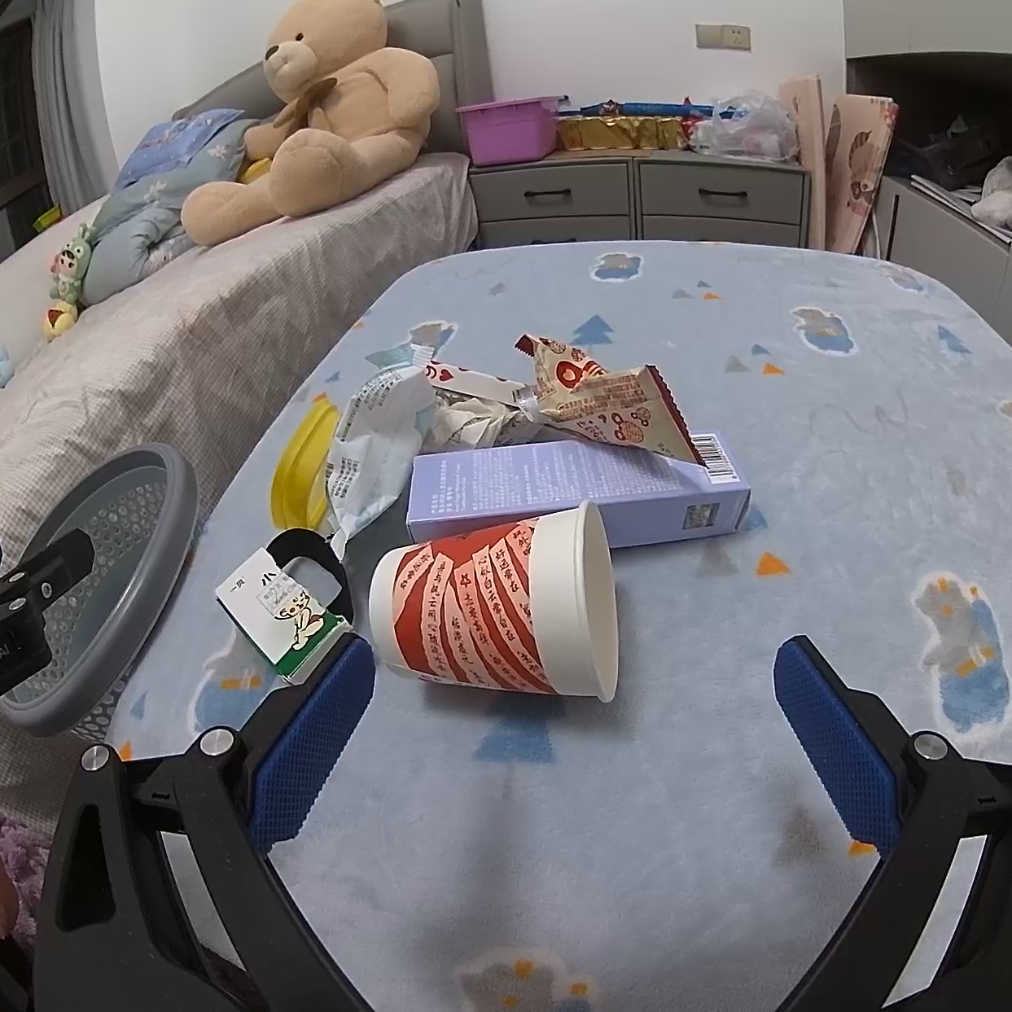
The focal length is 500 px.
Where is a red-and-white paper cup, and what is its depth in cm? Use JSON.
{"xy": [509, 606], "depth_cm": 14.9}
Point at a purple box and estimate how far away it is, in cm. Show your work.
Pixel: (649, 499)
Opposite edges: (409, 502), (749, 486)
Size in the image = √((749 - 409)² + (502 - 486)²) = 340 px
Real size ≈ 15.0 cm
Depth = focal length · real size / size in the image = 500 · 15.0 / 340 = 22.1 cm
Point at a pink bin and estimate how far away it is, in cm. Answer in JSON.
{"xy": [504, 131], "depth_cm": 106.9}
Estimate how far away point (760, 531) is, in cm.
23.5
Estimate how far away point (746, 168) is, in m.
1.046
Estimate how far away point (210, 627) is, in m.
0.217
